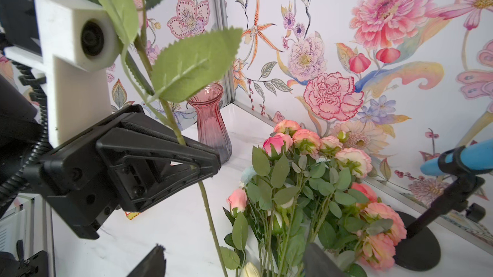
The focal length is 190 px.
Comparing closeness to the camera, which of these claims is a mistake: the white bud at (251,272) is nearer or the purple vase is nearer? the purple vase is nearer
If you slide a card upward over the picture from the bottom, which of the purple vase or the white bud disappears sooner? the white bud
